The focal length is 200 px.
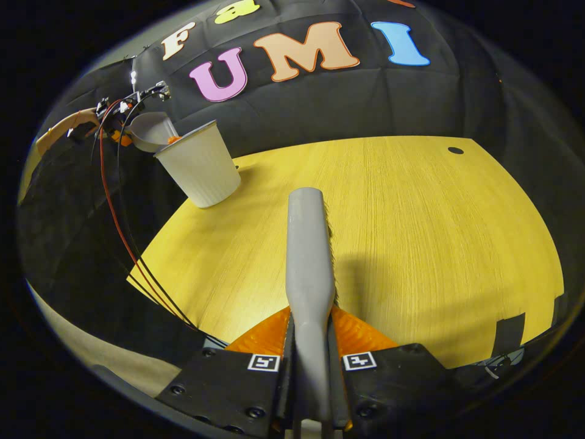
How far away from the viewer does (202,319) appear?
0.26 m

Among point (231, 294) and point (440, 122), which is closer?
point (231, 294)

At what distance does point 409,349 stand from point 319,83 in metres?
0.73

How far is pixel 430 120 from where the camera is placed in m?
0.48

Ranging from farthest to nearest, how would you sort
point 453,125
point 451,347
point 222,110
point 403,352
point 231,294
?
1. point 222,110
2. point 453,125
3. point 231,294
4. point 451,347
5. point 403,352

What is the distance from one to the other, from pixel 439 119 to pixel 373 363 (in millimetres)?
800

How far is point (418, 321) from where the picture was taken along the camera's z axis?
0.17 metres

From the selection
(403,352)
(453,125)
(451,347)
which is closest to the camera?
(403,352)

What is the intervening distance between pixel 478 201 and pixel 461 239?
0.451 ft

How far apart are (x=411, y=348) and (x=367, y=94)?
2.350ft

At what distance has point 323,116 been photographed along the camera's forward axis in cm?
59.8

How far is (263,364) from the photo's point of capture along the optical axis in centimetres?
6.4

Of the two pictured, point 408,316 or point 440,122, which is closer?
point 408,316

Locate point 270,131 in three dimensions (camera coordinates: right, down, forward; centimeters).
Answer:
(-9.2, -38.5, 68.5)

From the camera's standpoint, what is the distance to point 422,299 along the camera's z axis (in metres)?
0.19

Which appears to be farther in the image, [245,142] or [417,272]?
[245,142]

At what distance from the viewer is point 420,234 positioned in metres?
0.26

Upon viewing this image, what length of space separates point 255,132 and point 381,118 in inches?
18.81

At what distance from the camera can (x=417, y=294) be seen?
0.19m

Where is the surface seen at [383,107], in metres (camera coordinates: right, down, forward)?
(0.296, -0.438, 0.509)

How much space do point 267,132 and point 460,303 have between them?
798 millimetres

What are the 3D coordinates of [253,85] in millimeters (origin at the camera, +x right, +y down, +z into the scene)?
(-155, -544, 541)

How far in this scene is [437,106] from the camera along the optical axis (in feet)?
1.42
